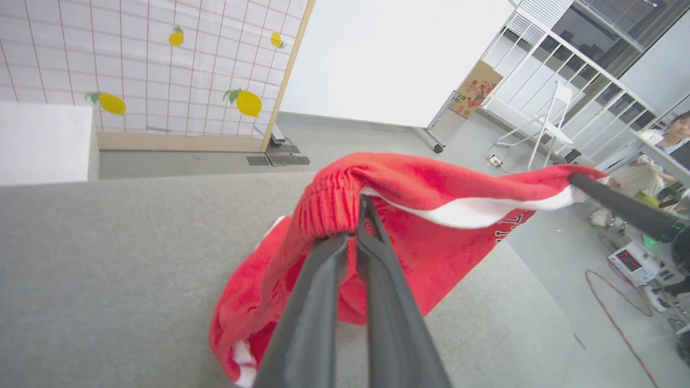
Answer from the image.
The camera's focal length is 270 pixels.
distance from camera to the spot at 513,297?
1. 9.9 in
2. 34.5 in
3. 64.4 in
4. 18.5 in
4
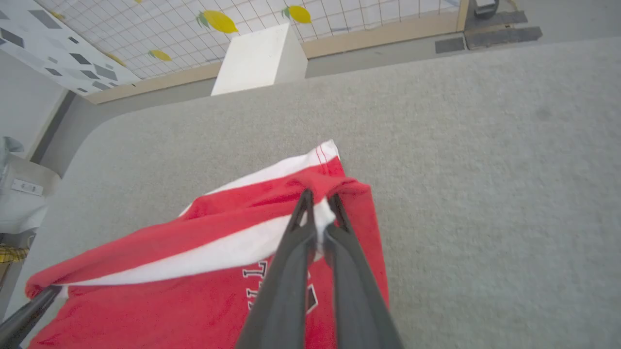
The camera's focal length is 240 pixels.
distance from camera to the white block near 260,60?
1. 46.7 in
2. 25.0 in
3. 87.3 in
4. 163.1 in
2
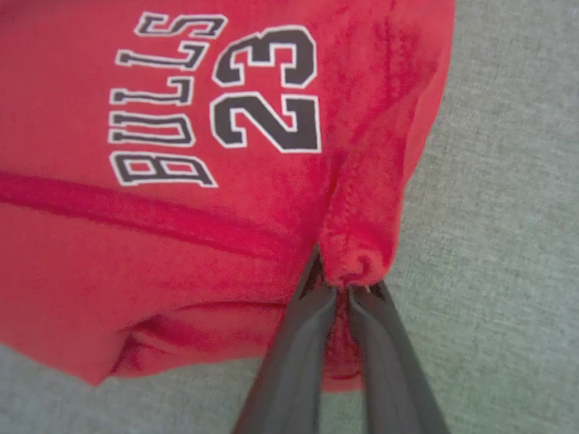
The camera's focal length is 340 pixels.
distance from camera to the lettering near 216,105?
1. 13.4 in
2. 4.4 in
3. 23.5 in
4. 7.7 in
2
